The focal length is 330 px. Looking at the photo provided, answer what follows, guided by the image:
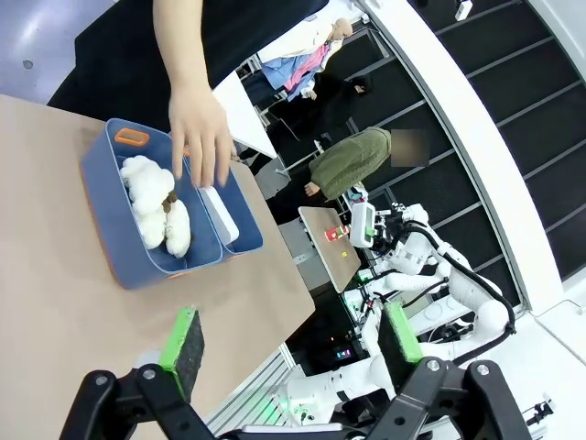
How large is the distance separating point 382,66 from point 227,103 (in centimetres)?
338.1

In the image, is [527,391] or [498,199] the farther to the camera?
[498,199]

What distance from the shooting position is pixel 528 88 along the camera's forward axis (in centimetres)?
327.8

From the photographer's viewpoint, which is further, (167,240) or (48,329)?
(167,240)

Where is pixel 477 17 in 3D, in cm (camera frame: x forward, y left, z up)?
(341.0, -253.0, 283.1)

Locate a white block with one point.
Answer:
(220, 215)

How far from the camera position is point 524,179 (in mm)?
3423

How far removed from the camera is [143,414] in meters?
0.09

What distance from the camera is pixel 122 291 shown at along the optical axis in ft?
1.52

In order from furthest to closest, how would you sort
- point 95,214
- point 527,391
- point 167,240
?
point 527,391, point 167,240, point 95,214

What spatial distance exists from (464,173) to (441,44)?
1772 millimetres

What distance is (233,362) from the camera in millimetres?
624

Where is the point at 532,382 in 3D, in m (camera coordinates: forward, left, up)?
(2.260, -2.233, -1.467)

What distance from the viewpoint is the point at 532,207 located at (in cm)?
341.4

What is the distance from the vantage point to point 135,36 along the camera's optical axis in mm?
550

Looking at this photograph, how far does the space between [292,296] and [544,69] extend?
457.0cm

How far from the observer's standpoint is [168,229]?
1.885 ft

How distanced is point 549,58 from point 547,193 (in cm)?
188.5
